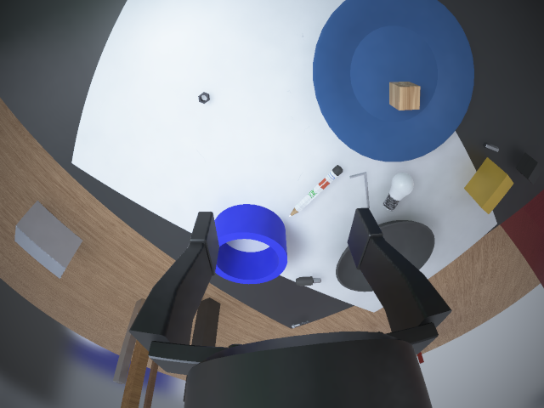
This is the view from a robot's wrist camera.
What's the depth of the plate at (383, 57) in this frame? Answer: approximately 18.3 cm
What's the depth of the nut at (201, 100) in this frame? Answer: approximately 21.1 cm
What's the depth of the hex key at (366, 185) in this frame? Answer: approximately 27.2 cm
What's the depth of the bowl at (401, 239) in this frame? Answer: approximately 32.8 cm
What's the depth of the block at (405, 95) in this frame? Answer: approximately 18.4 cm
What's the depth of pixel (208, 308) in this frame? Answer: approximately 157.3 cm
